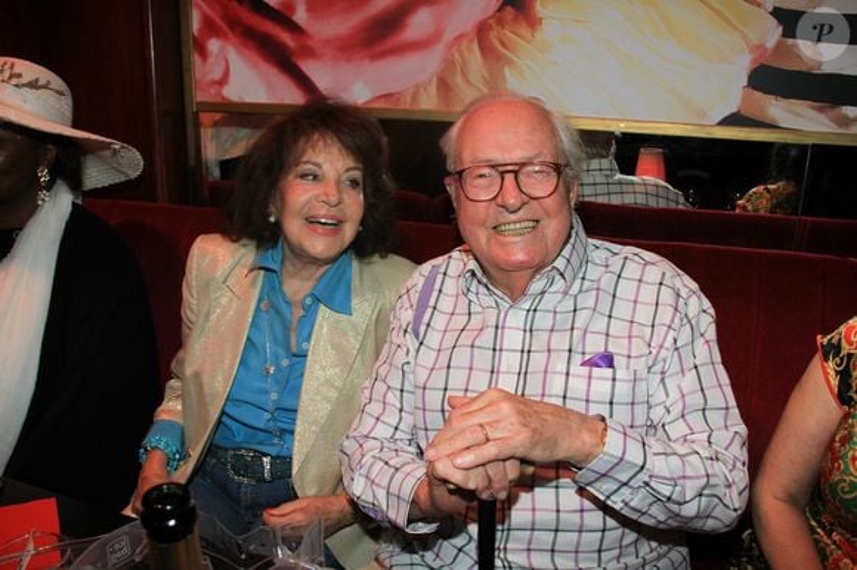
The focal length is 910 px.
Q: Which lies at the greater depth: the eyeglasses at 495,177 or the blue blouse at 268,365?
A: the blue blouse
